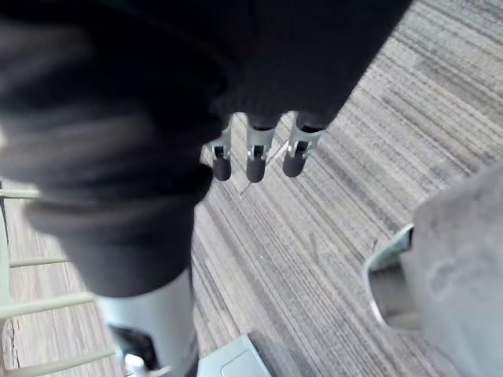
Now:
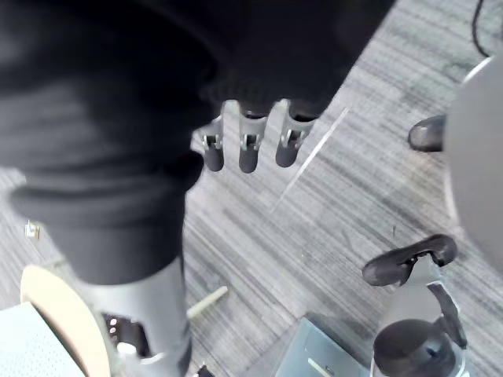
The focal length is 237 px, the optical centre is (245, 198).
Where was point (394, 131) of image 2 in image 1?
[399, 108]
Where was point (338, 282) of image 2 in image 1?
[294, 300]
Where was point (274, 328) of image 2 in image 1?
[217, 340]
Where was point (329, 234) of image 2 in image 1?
[296, 236]
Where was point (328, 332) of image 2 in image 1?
[270, 362]
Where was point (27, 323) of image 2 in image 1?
out of view
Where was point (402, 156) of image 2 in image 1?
[404, 144]
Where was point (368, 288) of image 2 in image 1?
[327, 318]
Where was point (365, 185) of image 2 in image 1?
[348, 178]
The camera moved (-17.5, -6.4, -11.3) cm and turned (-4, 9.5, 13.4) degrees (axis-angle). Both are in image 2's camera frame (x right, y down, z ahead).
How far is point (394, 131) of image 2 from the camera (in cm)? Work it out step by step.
Match in image 1: (399, 108)
Lens distortion: small
With the camera's turn undone = (399, 108) rotated by (4, -9.5, -13.4) degrees = (328, 69)
Disparity in x = 328 - 394 = -66 px
Pixels from centre = 328 - 245 = 83 px
Depth = (focal length × move right - pixels from centre × move ahead) / disparity = (237 × (-17.5) - 83 × (-11.3)) / (-66) = (-4147.5 - (-937.9)) / (-66) = -3209.6 / (-66) = 48.6 cm
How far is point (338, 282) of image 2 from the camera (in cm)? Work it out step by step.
Match in image 1: (294, 300)
Lens distortion: small
With the camera's turn undone = (294, 300) rotated by (4, -9.5, -13.4) degrees = (273, 270)
Disparity in x = 273 - 338 = -65 px
Pixels from centre = 273 - 245 = 28 px
Depth = (focal length × move right - pixels from centre × move ahead) / disparity = (237 × (-17.5) - 28 × (-11.3)) / (-65) = (-4147.5 - (-316.4)) / (-65) = -3831.1 / (-65) = 58.9 cm
